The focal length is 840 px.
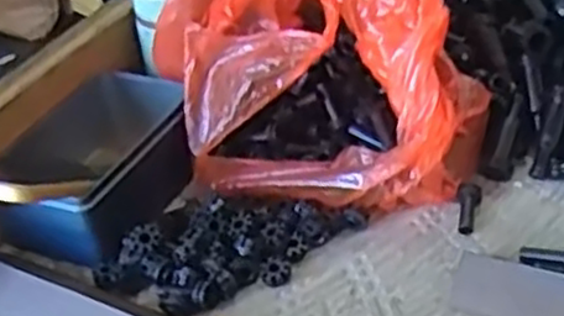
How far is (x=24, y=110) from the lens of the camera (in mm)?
608

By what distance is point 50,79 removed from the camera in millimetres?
626

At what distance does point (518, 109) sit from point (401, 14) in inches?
4.58

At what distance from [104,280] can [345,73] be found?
9.69 inches

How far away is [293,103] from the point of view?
64.3cm

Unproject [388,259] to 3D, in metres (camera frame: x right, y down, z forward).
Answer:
(0.071, 0.067, 0.552)

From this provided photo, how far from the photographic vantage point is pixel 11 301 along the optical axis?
0.555 meters

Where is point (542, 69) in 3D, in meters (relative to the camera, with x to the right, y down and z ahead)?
(0.197, -0.067, 0.621)

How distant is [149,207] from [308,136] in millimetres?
133

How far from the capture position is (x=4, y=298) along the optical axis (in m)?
0.558

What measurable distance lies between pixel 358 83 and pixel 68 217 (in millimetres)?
243

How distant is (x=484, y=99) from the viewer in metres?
0.592

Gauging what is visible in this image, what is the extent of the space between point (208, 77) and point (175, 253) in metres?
0.142

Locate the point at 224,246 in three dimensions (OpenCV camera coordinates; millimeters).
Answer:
(-37, 58, 557)

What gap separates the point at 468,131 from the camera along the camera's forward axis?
1.939ft

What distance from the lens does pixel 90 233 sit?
56.1 cm

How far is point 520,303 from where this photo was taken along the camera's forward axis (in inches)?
19.35

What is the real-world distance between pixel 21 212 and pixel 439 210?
0.282 metres
